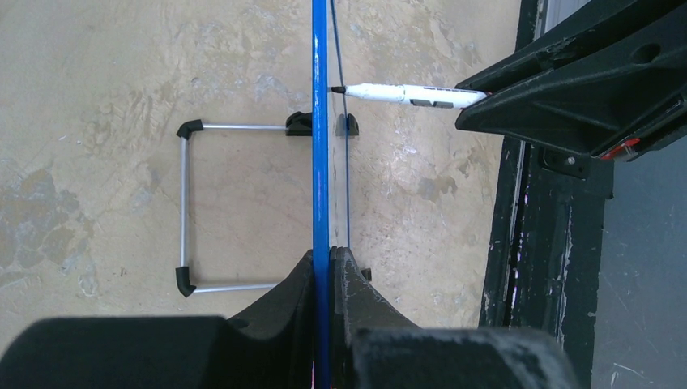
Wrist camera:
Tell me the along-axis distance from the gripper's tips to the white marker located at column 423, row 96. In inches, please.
3.0in.
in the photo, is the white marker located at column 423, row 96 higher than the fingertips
Yes.
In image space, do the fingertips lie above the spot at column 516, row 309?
Yes.
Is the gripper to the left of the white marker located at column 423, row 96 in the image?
Yes.
